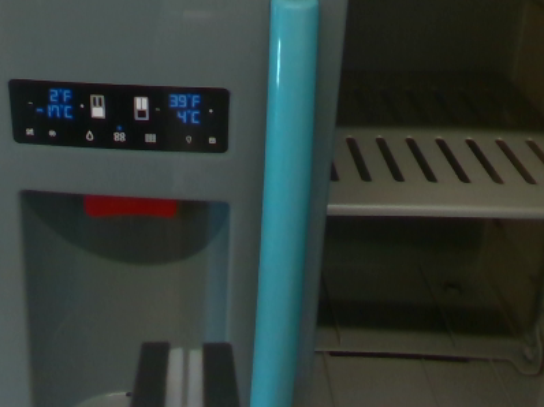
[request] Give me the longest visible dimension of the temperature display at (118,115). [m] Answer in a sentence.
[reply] The physical length of the temperature display at (118,115) comes to roughly 0.087 metres.
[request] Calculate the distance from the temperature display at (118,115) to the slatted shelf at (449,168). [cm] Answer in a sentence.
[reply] The distance of the temperature display at (118,115) from the slatted shelf at (449,168) is about 20.8 centimetres.
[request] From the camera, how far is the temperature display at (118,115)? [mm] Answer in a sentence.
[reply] Along the camera's viewing axis, the temperature display at (118,115) is 333 millimetres out.
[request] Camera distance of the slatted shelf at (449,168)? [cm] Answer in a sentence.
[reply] The camera sees the slatted shelf at (449,168) at a depth of 45.0 centimetres.
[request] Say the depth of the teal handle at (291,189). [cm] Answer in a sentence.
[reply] Looking through the camera, the teal handle at (291,189) is about 32.3 centimetres away.
